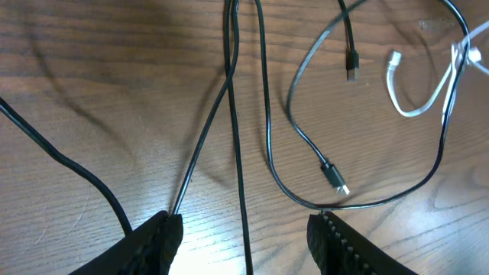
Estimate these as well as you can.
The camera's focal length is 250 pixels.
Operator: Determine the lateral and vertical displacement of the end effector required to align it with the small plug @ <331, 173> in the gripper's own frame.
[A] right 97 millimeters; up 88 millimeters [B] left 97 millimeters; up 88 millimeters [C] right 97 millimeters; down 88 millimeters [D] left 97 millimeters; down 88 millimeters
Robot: C
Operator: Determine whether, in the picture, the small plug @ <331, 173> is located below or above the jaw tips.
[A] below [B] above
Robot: B
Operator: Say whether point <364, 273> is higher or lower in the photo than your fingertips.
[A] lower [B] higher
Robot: A
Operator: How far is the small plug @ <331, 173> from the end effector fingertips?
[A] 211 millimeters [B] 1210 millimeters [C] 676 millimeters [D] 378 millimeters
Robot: A
